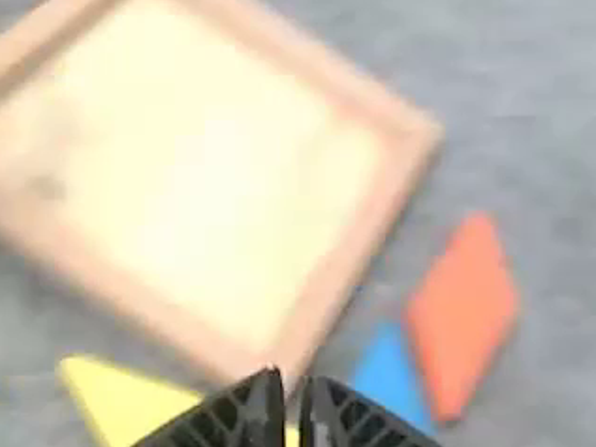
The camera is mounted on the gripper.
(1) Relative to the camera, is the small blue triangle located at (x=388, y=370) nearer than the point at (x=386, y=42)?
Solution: Yep
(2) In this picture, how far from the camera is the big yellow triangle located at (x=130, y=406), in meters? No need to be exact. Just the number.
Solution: 0.20
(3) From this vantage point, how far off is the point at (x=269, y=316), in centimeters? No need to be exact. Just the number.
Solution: 23
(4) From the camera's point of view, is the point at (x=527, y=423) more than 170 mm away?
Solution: Yep
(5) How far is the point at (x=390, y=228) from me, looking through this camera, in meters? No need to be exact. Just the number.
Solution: 0.26
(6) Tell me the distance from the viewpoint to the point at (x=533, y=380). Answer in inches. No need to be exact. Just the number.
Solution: 10
